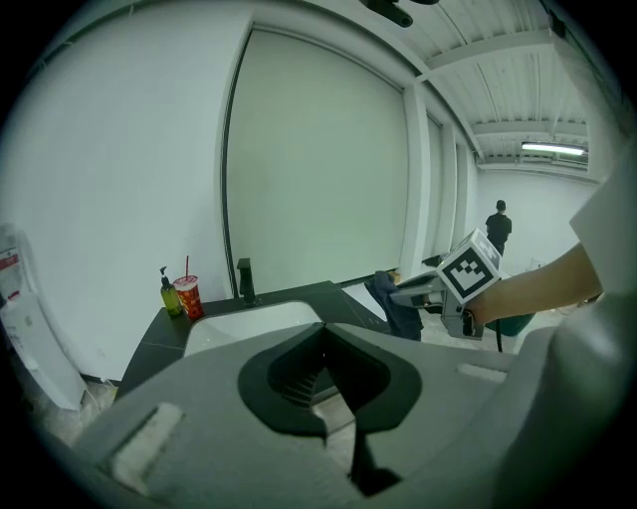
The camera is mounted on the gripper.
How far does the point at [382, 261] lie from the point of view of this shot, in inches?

I'd estimate 52.1 in.

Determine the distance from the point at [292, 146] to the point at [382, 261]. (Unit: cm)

Best guess: 117.0 cm.

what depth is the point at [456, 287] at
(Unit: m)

0.160 m or so.

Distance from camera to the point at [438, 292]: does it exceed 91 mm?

Yes.

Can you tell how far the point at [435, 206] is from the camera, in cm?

I'd estimate 164.0 cm.

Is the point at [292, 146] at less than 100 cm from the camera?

Yes.

